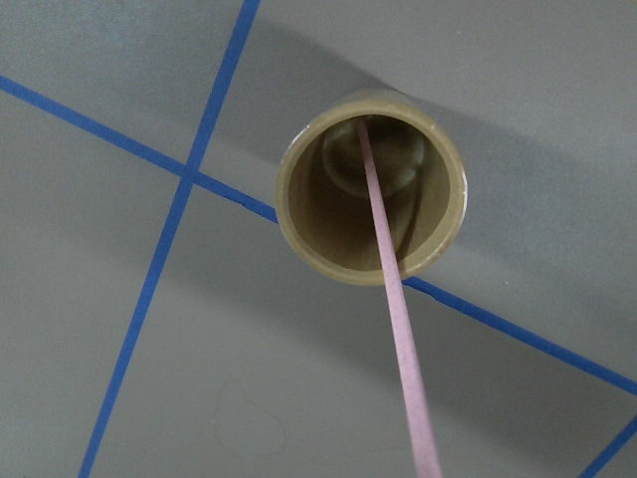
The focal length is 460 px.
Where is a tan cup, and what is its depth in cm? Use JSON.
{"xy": [336, 181], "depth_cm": 31.4}
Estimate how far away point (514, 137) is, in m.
0.300
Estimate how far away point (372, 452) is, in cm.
40.2
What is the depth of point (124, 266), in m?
0.369
